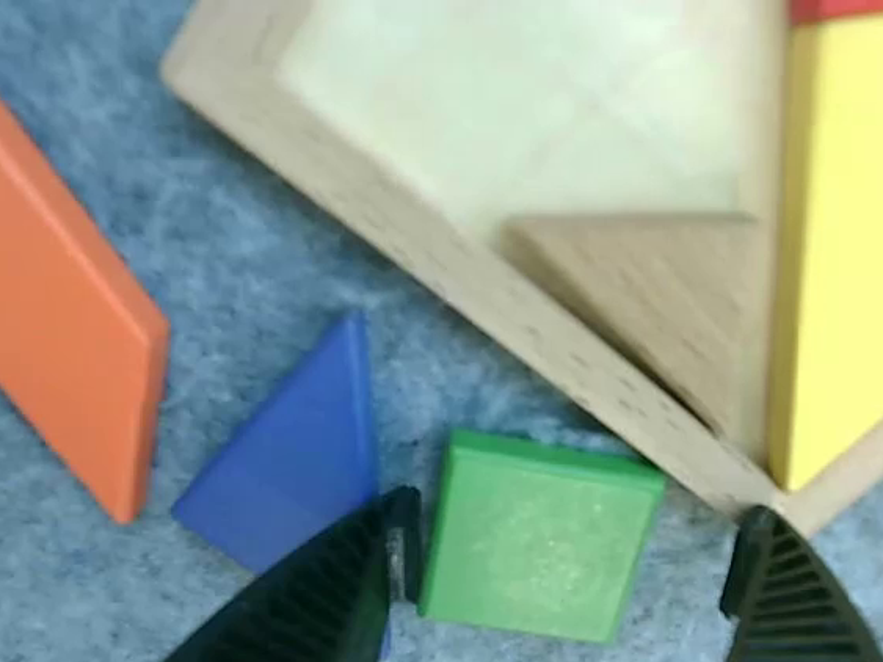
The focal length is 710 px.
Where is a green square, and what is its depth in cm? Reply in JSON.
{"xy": [543, 526], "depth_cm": 11.5}
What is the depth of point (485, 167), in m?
0.10
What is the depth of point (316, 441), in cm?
11.1
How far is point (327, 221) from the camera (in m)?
0.11
